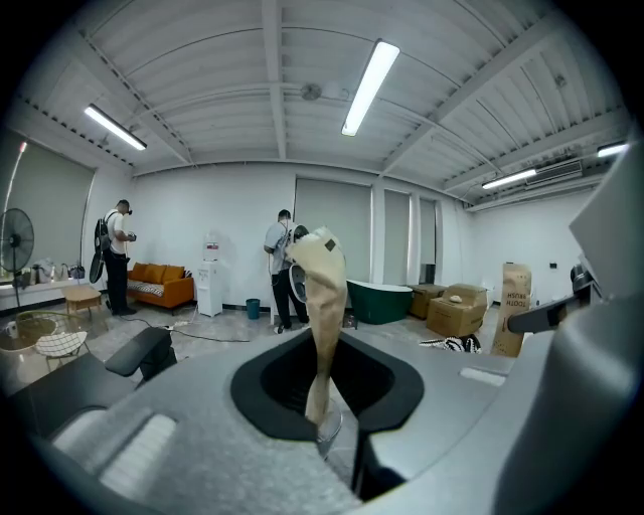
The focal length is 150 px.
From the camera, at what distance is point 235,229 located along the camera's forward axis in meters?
2.49

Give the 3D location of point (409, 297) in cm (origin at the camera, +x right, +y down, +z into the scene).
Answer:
(153.9, 73.9, 240.2)

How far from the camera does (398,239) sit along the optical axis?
3.09m

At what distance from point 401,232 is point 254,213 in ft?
9.99

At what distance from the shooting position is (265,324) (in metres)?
2.04

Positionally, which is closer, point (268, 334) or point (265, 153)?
point (268, 334)

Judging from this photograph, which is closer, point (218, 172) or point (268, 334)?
point (268, 334)

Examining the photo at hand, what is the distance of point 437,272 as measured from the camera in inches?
127.47

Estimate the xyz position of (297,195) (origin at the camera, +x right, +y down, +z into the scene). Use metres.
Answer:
(-0.459, -1.154, 2.815)

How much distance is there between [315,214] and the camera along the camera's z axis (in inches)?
112.44

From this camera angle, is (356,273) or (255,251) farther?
(356,273)

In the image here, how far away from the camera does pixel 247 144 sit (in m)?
2.18

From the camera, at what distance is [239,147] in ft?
7.35

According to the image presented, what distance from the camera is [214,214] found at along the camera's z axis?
2.43 metres

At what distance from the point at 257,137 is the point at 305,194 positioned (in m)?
1.34

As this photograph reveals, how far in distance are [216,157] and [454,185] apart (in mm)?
5072

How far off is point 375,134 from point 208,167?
315.1 cm
